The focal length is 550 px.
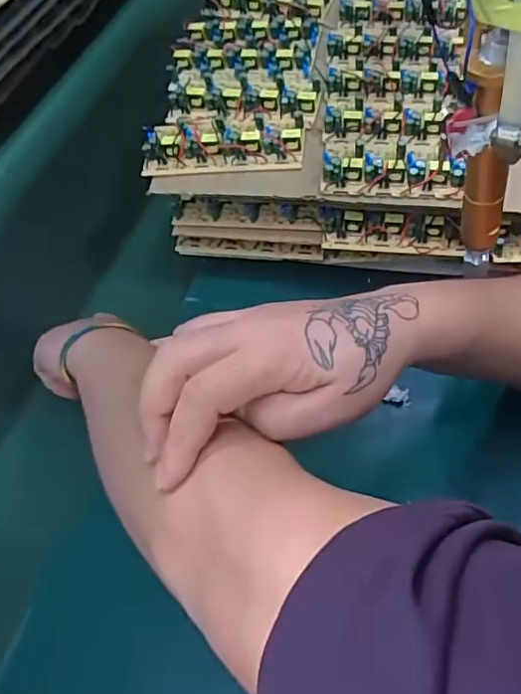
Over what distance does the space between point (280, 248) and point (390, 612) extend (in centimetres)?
38.2

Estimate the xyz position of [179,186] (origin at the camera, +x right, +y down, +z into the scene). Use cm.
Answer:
(-6.5, -13.6, 47.7)

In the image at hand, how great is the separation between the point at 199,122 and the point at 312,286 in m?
0.184

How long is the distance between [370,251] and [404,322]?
7.89 inches

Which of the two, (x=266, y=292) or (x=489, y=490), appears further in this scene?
(x=266, y=292)

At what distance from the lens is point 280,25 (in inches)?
21.79

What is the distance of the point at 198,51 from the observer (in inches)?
21.84

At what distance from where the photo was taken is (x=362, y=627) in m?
0.165

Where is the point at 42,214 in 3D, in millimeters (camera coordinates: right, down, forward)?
(-219, -138, 604)

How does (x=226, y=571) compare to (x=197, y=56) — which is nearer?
(x=226, y=571)

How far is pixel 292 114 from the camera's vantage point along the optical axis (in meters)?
0.484

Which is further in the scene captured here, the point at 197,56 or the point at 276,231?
the point at 197,56

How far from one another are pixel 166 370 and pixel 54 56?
2.448ft

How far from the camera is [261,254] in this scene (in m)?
0.520

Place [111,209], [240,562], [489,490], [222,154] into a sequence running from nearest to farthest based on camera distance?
[240,562] < [489,490] < [222,154] < [111,209]

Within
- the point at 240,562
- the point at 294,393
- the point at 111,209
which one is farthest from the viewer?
the point at 111,209

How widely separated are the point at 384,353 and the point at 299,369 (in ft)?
0.150

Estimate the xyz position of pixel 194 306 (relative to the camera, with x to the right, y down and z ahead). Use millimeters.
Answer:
(-60, -40, 549)

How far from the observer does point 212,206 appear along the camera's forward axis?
514 millimetres

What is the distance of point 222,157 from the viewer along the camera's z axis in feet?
1.566

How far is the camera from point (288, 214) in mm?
494

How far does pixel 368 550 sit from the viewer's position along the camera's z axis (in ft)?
0.605

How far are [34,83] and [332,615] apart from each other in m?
0.847
